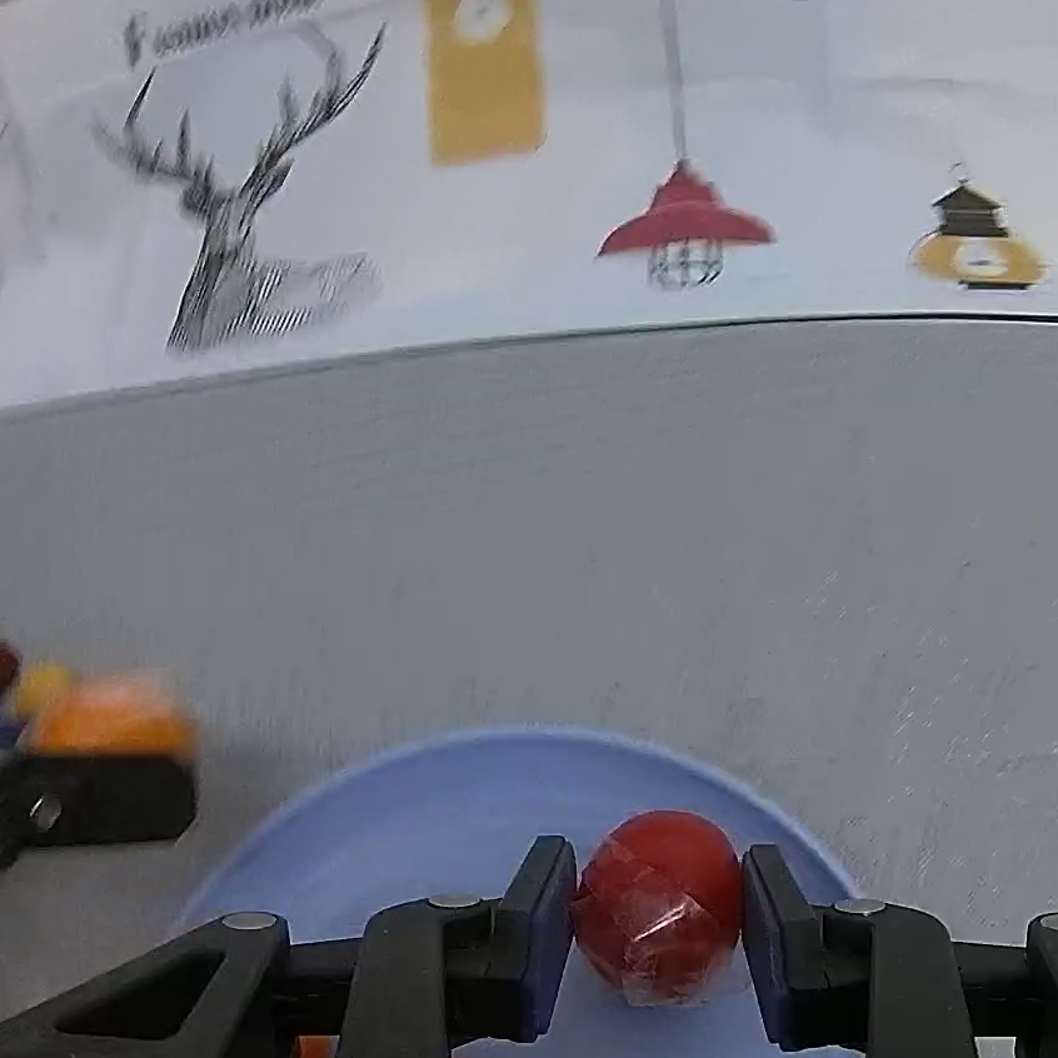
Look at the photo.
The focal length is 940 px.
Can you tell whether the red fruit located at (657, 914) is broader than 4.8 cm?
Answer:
nope
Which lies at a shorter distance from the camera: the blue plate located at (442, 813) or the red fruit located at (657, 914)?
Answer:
the red fruit
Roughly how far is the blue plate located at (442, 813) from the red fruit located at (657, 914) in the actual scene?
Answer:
roughly 13.1 cm
